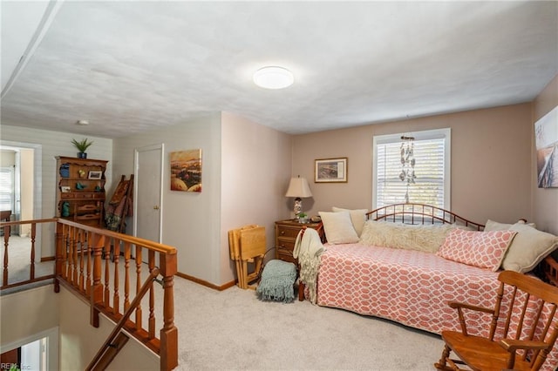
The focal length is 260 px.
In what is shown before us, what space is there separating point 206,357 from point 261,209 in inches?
89.9

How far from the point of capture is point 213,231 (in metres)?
3.45

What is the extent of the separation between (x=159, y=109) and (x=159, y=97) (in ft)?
1.47

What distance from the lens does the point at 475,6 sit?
139 centimetres

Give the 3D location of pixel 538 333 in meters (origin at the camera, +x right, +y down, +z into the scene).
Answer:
(1.92, 1.09, 1.91)

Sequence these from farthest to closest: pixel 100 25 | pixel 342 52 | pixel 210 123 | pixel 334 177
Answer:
1. pixel 334 177
2. pixel 210 123
3. pixel 342 52
4. pixel 100 25

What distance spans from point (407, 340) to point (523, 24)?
249 centimetres

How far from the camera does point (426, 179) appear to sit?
3570 millimetres

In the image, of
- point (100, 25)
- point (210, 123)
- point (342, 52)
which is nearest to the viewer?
point (100, 25)

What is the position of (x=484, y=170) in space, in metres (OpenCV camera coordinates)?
(2.54, -0.19, 3.19)

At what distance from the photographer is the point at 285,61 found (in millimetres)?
2004

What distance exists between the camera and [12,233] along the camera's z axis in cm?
619

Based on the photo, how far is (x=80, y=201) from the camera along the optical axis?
471 centimetres

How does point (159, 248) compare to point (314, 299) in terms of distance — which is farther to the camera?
point (314, 299)

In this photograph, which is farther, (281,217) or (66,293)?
(281,217)

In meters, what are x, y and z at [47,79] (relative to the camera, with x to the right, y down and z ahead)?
(-2.11, -0.97, 2.35)

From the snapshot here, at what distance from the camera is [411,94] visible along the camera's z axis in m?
2.72

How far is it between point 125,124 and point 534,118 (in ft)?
17.6

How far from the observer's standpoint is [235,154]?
359 cm

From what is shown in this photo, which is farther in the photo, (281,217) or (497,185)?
(281,217)

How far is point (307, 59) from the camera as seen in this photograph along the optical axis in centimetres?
197

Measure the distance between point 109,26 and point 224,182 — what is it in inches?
82.7

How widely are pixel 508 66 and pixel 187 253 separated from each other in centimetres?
409
